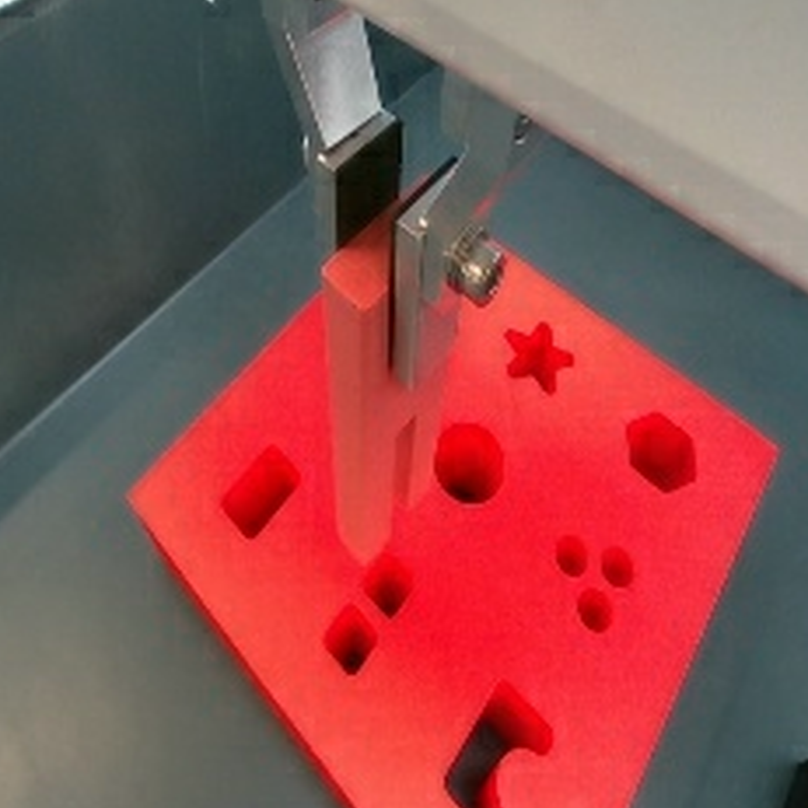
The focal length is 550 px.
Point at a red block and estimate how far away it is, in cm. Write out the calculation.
Pixel: (491, 697)
Opposite edges: (304, 745), (669, 368)
Apparent size = √((669 - 304)² + (745 - 368)²) = 525 px
Real size ≈ 23.1 cm
Depth = focal length · real size / apparent size = 550 · 23.1 / 525 = 24.2 cm
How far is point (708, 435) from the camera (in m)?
0.270
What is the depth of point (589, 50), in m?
0.066
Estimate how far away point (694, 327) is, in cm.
36.5
